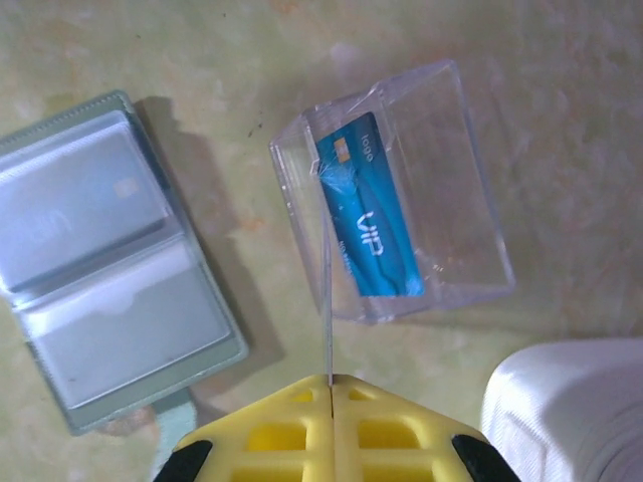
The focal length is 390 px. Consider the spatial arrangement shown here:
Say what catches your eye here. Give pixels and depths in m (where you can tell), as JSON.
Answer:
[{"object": "clear stand", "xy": [462, 221]}, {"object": "teal credit card", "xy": [368, 226], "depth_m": 0.191}, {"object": "held card", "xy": [325, 301], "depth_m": 0.224}, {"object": "white box", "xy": [572, 402], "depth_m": 0.176}]

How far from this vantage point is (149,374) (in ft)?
0.686

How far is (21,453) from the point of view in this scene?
212 millimetres

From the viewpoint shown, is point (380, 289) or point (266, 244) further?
point (266, 244)

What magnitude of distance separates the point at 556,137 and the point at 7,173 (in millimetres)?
304

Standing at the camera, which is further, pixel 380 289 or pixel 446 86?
pixel 446 86

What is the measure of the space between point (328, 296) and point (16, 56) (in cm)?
21.0

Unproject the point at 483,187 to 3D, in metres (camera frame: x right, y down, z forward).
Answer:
(0.094, -0.032, 0.231)

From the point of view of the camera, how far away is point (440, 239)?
229 millimetres

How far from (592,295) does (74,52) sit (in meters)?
0.330

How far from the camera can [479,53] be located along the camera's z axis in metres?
0.228

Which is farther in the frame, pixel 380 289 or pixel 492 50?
pixel 492 50

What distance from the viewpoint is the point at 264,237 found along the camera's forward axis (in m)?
0.220

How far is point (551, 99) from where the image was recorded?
0.233 metres

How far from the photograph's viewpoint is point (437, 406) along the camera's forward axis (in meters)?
0.233

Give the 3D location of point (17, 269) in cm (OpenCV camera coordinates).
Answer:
(-15.6, 1.4, 19.7)

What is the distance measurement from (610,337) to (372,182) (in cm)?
18.9

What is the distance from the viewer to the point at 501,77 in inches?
9.04
